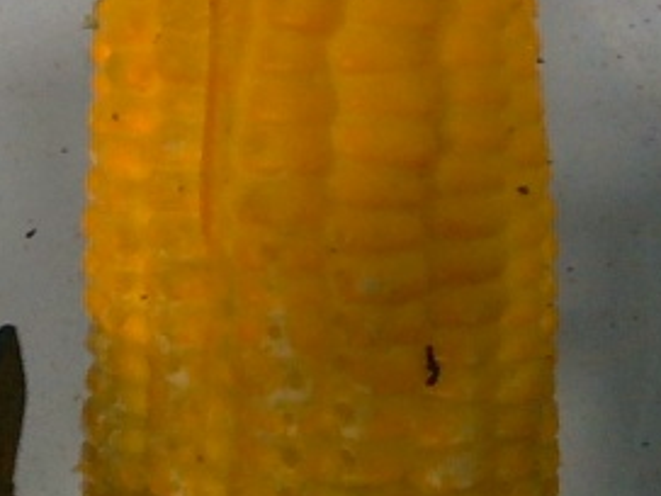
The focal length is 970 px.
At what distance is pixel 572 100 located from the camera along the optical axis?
12.6cm

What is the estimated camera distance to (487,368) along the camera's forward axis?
88mm

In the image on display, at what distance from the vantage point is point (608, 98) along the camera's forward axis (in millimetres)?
126

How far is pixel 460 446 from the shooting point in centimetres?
8.7

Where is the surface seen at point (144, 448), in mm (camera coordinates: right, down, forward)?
(-17, 18, 90)

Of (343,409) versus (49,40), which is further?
(49,40)

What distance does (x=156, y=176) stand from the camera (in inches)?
3.37

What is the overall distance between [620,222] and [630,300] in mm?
10

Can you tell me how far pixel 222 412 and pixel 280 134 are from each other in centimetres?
2.5

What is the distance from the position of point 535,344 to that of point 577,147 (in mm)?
43

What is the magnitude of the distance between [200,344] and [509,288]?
0.028 meters

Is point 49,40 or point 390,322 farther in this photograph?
point 49,40

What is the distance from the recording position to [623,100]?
0.126 meters

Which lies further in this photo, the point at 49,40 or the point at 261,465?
the point at 49,40

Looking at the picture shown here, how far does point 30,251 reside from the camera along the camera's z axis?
5.08 inches

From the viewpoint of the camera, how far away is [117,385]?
3.58 inches

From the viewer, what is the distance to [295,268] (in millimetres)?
82

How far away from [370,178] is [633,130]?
5.8cm

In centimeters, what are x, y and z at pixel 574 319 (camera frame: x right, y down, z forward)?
(3.2, 0.9, 13.1)

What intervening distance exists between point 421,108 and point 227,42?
0.69 inches

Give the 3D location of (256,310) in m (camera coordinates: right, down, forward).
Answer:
(-0.006, 0.005, 0.083)
